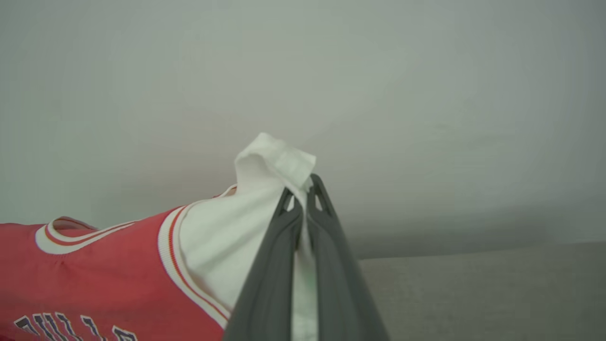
(1) Depth ordering question: point x=422, y=174 in front of point x=280, y=34 relative to the camera?
1) Yes 2) No
Solution: 2
(2) I'd like the distance from the camera to point x=139, y=68.
1) 49.2 cm 2) 95.0 cm 3) 183.5 cm 4) 25.5 cm
Solution: 4
(3) I'd like the distance from the camera to point x=307, y=148.
1) 15.3 cm 2) 60.6 cm 3) 7.7 cm 4) 30.5 cm
Solution: 4
(4) What is the distance between point x=280, y=34 and point x=307, y=148, measured point to point?
1) 23.7 cm 2) 13.5 cm
Solution: 2
(5) Work out how far point x=185, y=122 is from the camera's viewpoint.
1) 47.3 cm 2) 121.5 cm 3) 29.5 cm 4) 75.8 cm
Solution: 3
(6) Looking at this photo, what's the depth of point x=191, y=154?
1) 32.8 cm 2) 56.5 cm
Solution: 1
